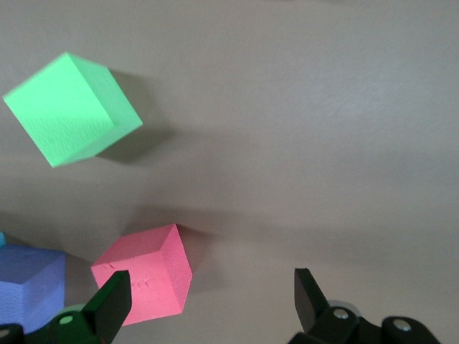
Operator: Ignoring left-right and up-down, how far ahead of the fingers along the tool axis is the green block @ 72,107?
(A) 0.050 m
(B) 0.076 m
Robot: A
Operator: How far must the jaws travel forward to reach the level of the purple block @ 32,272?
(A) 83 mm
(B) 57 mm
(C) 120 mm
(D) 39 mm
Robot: A
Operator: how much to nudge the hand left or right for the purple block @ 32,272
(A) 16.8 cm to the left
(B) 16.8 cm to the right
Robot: A
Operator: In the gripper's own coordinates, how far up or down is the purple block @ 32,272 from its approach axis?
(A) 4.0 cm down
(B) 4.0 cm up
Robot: A
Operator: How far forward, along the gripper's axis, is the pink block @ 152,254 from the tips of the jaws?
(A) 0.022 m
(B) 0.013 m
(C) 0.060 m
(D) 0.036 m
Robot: C
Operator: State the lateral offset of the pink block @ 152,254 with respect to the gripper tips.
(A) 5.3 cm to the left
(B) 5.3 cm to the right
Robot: A
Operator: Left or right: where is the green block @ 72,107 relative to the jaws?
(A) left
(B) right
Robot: A
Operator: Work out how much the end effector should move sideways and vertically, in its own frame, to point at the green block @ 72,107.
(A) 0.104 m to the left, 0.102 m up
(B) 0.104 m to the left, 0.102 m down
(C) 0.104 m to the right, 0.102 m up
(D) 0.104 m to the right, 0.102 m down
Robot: A
